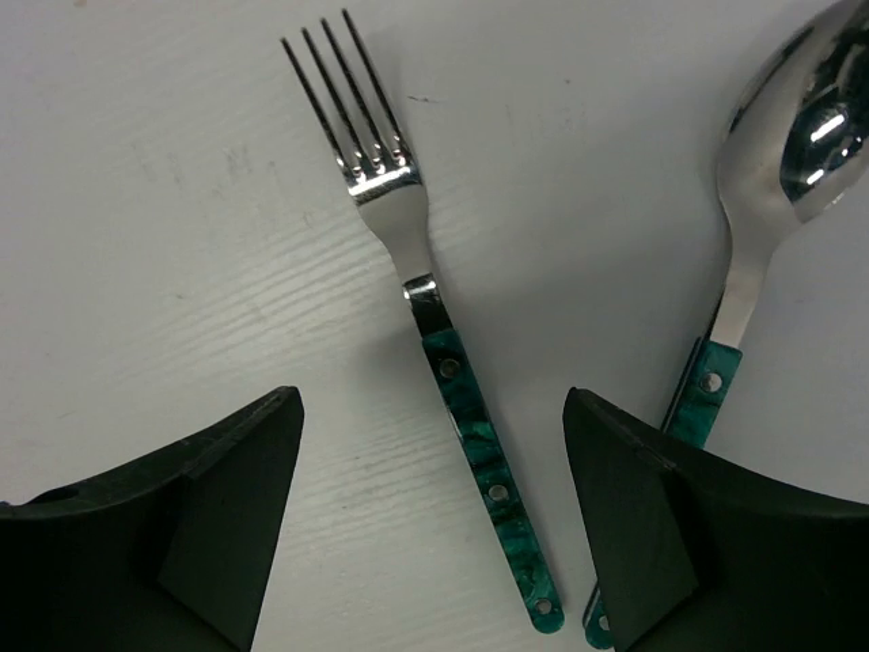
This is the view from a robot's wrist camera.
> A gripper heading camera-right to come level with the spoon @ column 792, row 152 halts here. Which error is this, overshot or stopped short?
stopped short
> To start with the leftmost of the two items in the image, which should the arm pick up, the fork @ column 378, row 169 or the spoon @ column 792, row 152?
the fork
